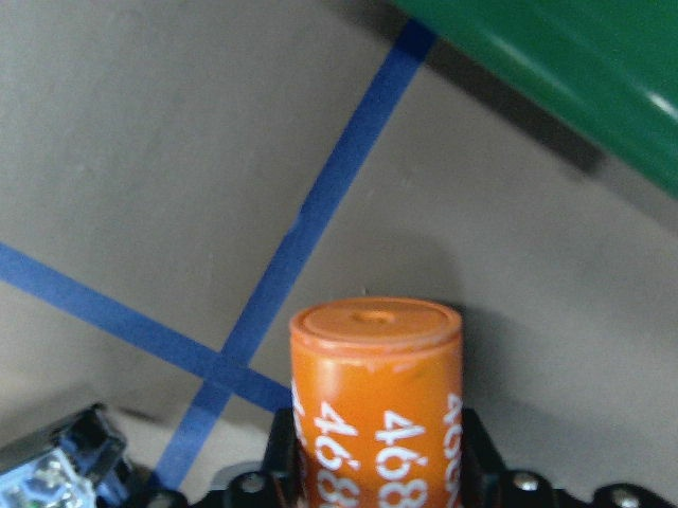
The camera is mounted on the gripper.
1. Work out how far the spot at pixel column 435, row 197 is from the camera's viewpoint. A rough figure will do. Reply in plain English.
The spot at pixel column 435, row 197 sits about 16 cm away.
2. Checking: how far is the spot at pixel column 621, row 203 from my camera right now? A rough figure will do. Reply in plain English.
Looks like 16 cm.
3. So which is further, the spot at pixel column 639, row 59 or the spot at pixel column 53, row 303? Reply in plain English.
The spot at pixel column 53, row 303 sits farther back.
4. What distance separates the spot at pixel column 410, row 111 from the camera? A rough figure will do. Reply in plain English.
I'd say 15 cm.
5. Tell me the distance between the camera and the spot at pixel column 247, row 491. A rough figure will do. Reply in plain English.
It's about 11 cm away.
